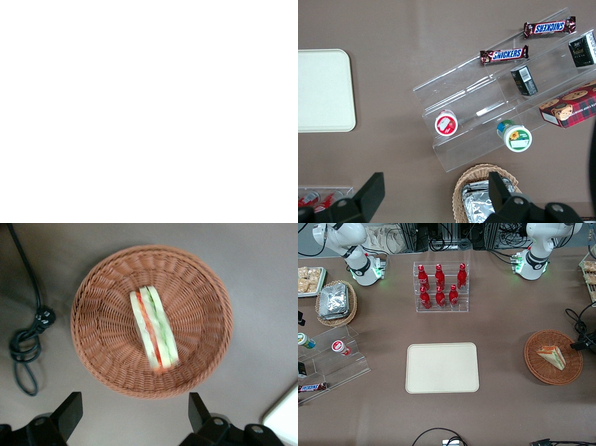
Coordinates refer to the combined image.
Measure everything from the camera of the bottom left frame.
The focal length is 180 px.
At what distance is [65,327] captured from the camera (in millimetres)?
379

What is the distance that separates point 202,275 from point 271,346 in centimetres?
24.8

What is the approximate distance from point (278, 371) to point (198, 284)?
30.1 centimetres

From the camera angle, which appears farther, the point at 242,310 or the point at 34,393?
the point at 34,393

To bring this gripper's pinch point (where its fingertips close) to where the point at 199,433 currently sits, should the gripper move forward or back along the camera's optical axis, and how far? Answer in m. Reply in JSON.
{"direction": "back", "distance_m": 0.073}

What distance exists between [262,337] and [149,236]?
31.8 cm

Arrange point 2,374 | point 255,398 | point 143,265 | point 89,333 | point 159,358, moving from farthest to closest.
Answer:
point 255,398 → point 2,374 → point 89,333 → point 143,265 → point 159,358

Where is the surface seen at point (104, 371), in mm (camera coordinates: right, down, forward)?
(-95, 71, 369)

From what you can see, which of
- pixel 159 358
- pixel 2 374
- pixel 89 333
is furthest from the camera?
pixel 2 374

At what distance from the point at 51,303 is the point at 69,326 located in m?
0.055

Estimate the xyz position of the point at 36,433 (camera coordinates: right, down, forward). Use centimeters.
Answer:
(-5.9, 5.0, 9.3)

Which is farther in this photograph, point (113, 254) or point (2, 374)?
point (2, 374)

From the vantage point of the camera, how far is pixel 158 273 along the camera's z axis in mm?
333

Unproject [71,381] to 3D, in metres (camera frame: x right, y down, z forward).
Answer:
(-0.185, 0.106, 0.425)

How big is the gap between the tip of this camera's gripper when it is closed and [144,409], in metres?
0.323

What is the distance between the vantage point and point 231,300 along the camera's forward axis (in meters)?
0.368

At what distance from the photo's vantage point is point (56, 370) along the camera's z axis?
0.413 m

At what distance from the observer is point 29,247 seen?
0.326 m

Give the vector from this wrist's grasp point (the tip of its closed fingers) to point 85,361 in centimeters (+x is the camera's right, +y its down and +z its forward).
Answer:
(-11.2, -0.5, 18.2)

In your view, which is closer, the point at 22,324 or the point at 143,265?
the point at 143,265

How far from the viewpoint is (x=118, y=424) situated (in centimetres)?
47.3

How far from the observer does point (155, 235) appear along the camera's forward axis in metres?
0.324

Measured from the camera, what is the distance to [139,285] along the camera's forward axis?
0.338 metres

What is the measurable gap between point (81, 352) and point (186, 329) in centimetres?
20.8

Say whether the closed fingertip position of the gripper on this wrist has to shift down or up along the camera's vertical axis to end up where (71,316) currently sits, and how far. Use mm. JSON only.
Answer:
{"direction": "up", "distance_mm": 89}

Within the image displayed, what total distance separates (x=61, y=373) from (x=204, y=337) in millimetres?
331

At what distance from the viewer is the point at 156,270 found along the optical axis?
1.085 feet
